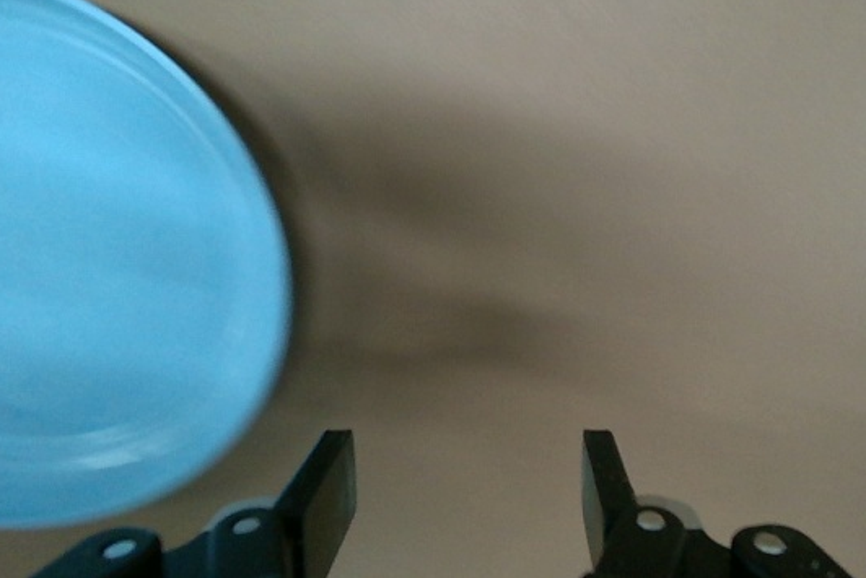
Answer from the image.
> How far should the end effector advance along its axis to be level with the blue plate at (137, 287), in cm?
~7 centimetres
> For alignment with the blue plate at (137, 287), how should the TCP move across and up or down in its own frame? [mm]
128 millimetres left, 32 millimetres up
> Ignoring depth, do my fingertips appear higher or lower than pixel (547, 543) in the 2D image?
higher
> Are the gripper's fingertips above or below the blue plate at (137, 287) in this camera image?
below
